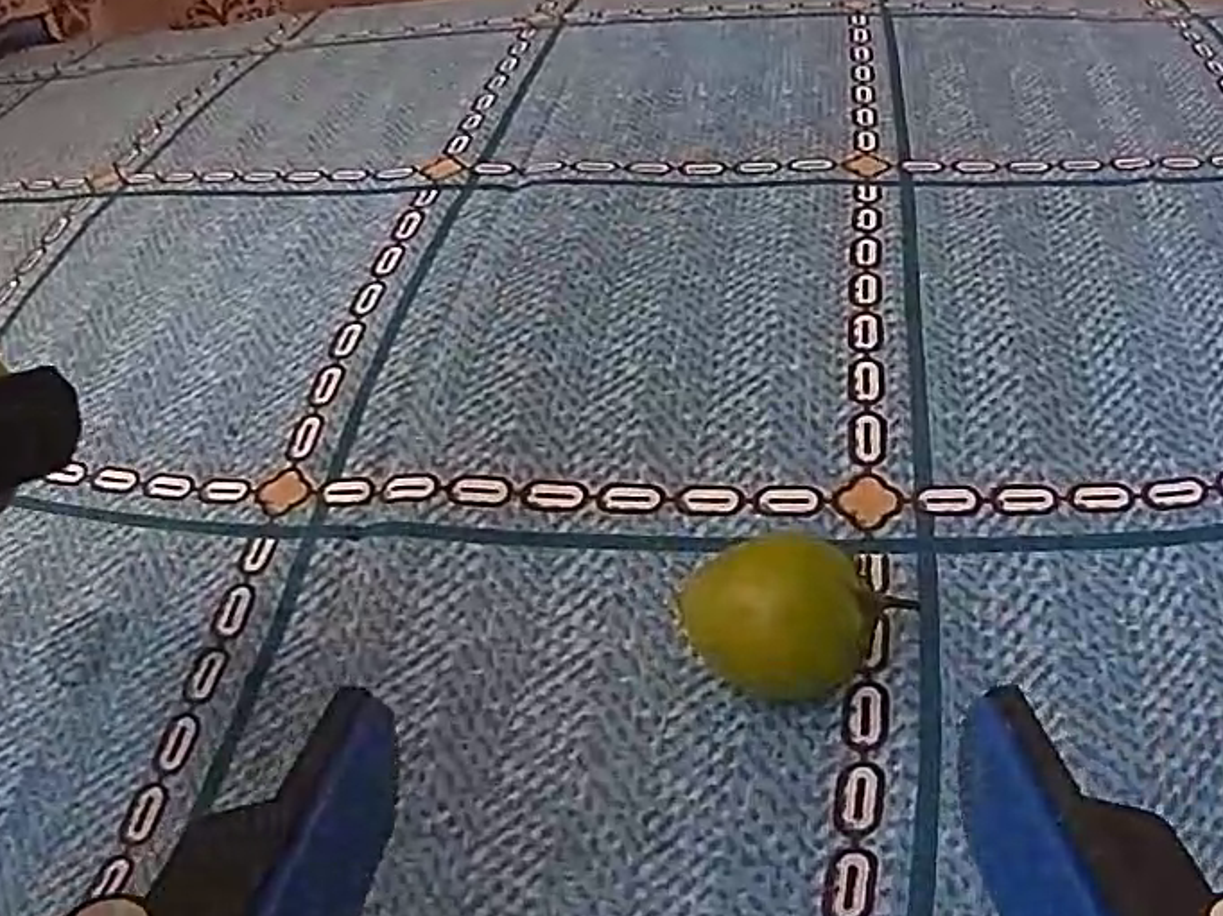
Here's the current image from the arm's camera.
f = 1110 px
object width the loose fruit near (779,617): 3.1 cm
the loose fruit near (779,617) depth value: 17.7 cm
